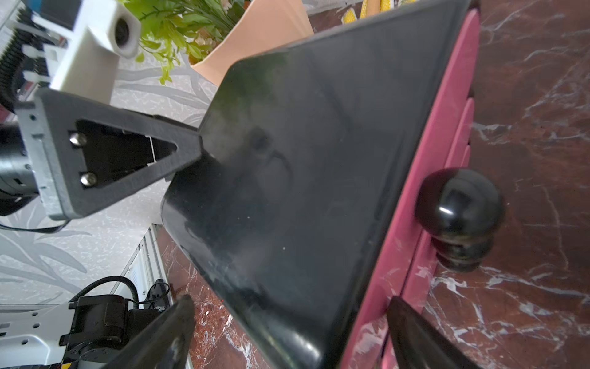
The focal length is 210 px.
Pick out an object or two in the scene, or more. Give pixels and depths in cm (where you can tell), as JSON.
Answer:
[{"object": "black wall", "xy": [290, 300], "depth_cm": 8.5}, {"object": "black knob", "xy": [459, 207]}]

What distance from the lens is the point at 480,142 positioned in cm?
21.9

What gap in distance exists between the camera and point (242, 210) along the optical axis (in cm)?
12.5

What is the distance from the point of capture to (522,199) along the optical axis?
0.19 m

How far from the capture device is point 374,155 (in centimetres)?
8.8

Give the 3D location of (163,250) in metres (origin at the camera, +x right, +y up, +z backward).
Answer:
(-0.331, -0.158, -0.548)

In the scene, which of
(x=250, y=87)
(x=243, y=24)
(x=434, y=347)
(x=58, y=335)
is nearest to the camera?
(x=434, y=347)

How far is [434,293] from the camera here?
0.20 meters

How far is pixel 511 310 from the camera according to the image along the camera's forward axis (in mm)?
167

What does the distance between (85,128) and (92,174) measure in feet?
0.08

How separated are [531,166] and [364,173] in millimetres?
217

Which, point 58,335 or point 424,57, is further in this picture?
point 58,335

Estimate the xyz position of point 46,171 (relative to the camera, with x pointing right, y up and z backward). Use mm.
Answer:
(-129, 8, -110)

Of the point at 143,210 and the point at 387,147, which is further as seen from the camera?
the point at 143,210

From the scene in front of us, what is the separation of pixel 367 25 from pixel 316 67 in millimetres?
33

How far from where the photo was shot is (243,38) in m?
0.27

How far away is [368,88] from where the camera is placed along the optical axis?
10.1 cm

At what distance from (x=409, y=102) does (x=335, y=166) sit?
3.9 cm
